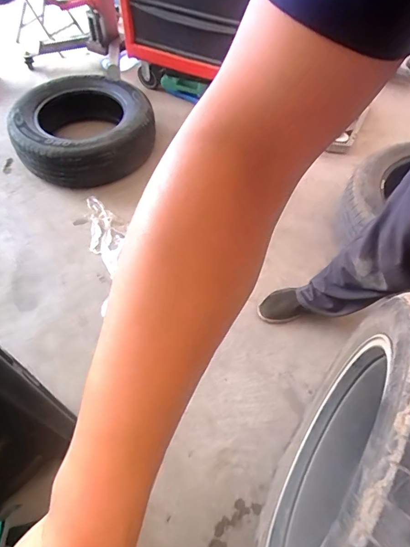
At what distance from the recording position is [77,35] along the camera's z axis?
2.003 metres

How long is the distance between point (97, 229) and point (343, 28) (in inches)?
48.99

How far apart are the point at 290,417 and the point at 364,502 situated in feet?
2.157

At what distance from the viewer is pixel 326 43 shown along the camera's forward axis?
0.190 meters

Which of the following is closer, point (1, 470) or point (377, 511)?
point (377, 511)

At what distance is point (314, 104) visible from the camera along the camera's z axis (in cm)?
20.6

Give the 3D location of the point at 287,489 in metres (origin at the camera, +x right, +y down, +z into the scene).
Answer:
(0.186, 0.485, 0.804)

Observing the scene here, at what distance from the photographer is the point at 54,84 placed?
1.524 metres

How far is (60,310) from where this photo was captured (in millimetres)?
1173

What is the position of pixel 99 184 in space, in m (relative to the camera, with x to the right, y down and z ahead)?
(-0.421, -0.352, 1.457)

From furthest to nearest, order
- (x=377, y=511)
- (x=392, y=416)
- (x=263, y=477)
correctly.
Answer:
(x=263, y=477)
(x=392, y=416)
(x=377, y=511)

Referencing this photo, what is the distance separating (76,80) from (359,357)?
1.579m

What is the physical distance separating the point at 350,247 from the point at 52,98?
4.416 ft

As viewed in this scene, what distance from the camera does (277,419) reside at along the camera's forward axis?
3.257 ft

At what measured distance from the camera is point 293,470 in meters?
0.831

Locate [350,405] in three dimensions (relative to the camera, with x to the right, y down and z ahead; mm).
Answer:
(333, 303, 827)

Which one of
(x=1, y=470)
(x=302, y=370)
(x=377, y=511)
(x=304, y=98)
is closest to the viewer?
(x=304, y=98)

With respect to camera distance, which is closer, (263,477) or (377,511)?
(377,511)

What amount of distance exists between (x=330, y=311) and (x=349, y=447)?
38.1 centimetres

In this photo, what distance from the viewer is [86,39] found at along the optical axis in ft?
6.334

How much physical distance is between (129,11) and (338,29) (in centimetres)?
172.0

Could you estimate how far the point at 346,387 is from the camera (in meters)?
0.834

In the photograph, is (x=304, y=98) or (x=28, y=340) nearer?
(x=304, y=98)
